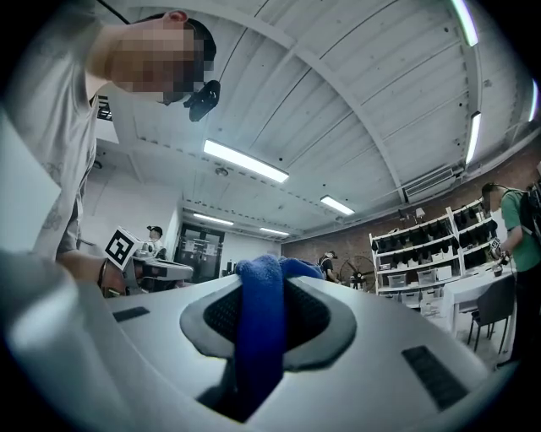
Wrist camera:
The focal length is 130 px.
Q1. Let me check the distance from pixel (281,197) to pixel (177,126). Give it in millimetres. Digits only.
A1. 2423

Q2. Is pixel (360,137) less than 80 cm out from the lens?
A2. Nope

